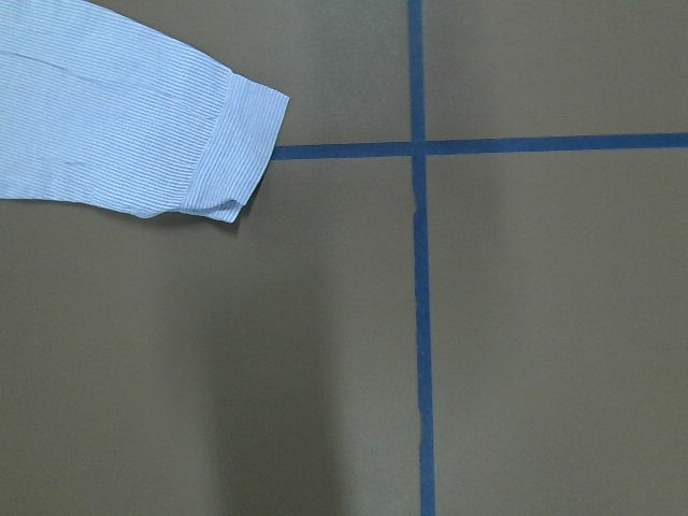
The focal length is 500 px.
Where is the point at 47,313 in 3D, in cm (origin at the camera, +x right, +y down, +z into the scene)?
(-21.4, 4.1, 35.7)

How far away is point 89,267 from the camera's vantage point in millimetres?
358

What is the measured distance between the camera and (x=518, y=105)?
1.136 ft

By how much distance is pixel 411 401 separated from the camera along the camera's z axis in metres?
0.344

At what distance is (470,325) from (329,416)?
0.383ft

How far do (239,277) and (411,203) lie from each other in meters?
0.132

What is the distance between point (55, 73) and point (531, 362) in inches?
15.72

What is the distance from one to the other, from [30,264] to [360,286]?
0.786 feet

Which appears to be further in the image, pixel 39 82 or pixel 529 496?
pixel 39 82

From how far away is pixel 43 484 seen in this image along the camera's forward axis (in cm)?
35.3

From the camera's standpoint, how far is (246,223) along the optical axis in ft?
1.162

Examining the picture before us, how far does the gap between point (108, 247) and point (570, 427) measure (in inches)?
13.69

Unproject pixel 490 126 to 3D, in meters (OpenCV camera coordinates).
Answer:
(0.101, -0.091, 0.347)

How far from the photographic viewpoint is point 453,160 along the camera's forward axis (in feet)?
1.140

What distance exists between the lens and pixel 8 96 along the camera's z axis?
0.364 metres

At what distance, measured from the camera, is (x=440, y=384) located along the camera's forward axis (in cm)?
34.4

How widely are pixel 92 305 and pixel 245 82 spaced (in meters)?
0.194

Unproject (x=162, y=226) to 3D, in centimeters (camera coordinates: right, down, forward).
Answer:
(-13.1, -2.2, 35.7)

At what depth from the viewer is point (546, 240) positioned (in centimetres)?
34.4
